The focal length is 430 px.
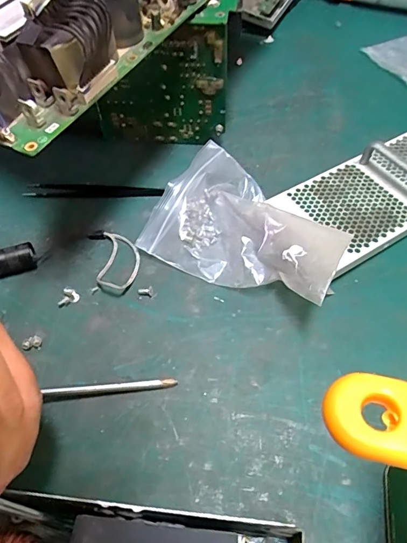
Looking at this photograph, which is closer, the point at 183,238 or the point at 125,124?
the point at 183,238

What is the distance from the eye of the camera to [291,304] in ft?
1.023

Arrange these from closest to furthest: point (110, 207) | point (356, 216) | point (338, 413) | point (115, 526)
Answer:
1. point (338, 413)
2. point (115, 526)
3. point (356, 216)
4. point (110, 207)

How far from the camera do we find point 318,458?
0.253 metres

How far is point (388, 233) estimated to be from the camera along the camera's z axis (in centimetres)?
32.5

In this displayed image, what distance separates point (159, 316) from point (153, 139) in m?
0.191

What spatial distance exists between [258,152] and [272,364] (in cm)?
21.4

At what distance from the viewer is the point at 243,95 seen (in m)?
0.462

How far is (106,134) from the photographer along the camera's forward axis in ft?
1.351

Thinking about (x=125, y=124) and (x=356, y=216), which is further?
(x=125, y=124)

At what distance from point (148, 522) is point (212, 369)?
0.104 meters

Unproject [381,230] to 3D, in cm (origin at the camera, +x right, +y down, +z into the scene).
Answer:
(13.7, -3.2, 32.9)

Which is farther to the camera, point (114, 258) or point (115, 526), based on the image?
point (114, 258)

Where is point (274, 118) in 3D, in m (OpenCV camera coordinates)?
(0.073, -0.156, 0.438)

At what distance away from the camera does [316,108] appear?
44.0 cm

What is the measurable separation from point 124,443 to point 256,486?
0.082 metres

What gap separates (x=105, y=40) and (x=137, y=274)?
15.8 centimetres

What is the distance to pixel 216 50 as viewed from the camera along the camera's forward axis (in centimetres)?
33.4

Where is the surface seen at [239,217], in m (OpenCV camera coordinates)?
(0.029, -0.043, 0.342)

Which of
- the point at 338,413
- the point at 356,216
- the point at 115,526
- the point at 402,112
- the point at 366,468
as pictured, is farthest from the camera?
the point at 402,112

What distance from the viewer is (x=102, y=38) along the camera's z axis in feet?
0.796

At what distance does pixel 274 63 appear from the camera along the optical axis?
49.1cm

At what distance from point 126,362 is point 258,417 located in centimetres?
9.4
